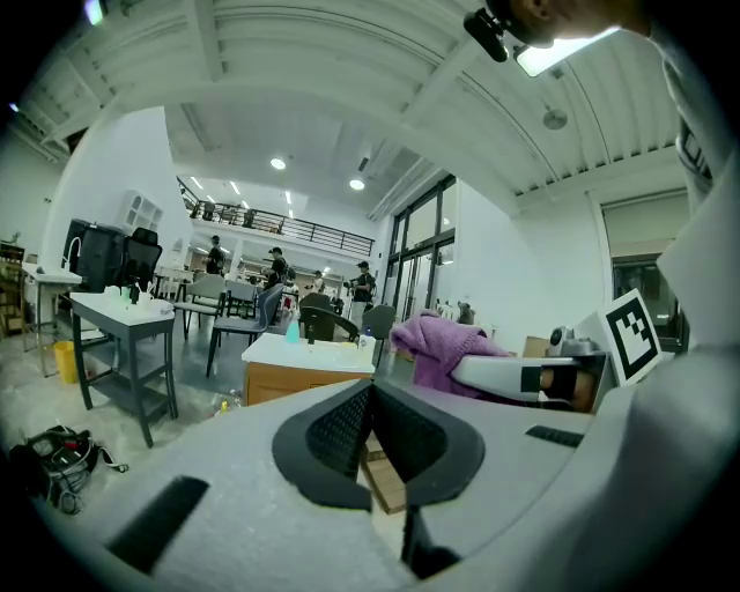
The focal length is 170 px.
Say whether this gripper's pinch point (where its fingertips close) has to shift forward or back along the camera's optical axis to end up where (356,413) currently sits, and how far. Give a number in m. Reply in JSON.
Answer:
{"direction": "back", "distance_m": 0.026}

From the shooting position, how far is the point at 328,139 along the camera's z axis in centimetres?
333.5

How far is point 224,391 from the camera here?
944mm

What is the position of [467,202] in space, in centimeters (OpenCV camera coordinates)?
(194.1, -175.4, 292.7)

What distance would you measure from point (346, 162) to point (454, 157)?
396.5 centimetres

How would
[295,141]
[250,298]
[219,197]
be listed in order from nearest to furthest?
[250,298] → [295,141] → [219,197]

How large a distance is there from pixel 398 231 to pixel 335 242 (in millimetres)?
2423

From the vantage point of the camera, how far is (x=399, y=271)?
18.287 feet

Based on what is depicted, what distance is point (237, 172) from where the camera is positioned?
3.872m

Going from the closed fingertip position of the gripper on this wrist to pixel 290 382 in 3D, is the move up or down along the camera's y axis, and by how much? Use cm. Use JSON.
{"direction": "down", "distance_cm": 35.2}

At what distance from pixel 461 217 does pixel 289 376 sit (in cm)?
369.6

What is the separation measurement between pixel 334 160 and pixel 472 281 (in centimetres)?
473.5

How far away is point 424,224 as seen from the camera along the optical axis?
15.645ft

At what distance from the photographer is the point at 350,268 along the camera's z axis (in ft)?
22.171

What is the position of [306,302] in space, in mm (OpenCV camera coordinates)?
(-795, 130, 2183)

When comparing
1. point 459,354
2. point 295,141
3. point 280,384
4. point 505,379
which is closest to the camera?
point 505,379

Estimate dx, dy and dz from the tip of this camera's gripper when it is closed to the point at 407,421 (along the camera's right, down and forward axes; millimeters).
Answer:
(10, 7, -40)

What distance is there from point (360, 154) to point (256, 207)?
401.7 centimetres

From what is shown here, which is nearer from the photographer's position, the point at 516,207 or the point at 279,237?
the point at 516,207

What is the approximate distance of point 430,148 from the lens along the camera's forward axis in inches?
55.28

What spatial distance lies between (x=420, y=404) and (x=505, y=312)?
8.754 feet

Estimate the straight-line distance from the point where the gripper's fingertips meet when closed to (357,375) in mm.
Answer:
780

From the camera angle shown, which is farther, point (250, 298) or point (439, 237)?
point (439, 237)

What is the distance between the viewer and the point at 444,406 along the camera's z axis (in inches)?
2.76

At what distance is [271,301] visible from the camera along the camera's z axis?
4.194ft

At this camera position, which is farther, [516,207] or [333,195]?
[333,195]

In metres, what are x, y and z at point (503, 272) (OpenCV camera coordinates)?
(1.936, -0.288, 2.130)
